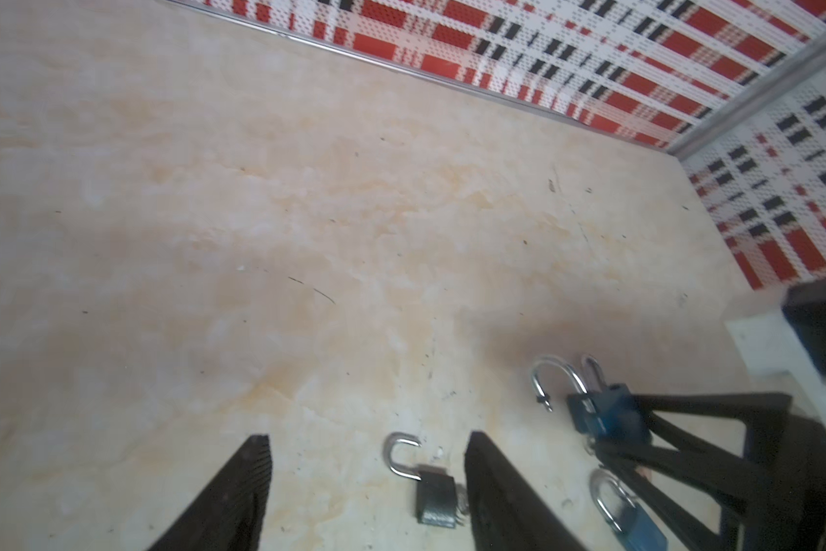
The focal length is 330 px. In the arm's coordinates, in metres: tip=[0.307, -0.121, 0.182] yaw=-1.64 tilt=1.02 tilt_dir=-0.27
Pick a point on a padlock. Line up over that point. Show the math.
Padlock: pixel (638, 532)
Going straight down, the gripper lands at: (289, 465)
Error right in the image ≈ 0.302 m
Error up in the image ≈ -0.050 m
Image right, in the arm's axes = (cos(yaw), sin(yaw)) = (cos(-1.64), sin(-1.64)) = (-0.069, -0.998)
Image up, in the arm's axes = (-sin(yaw), cos(yaw)) = (0.998, -0.069)
Move = error right · image right + error up · image up = 0.302 · (-0.069, -0.998) + (-0.050) · (0.998, -0.069) = (-0.071, -0.298) m
New position = tip + move = (0.307, -0.121) + (-0.071, -0.298) = (0.236, -0.419) m
Distance to move = √((-0.071)² + (-0.298)²) = 0.306 m
Lined up before moving (within 0.02 m)? 0.306 ≥ 0.02, so no
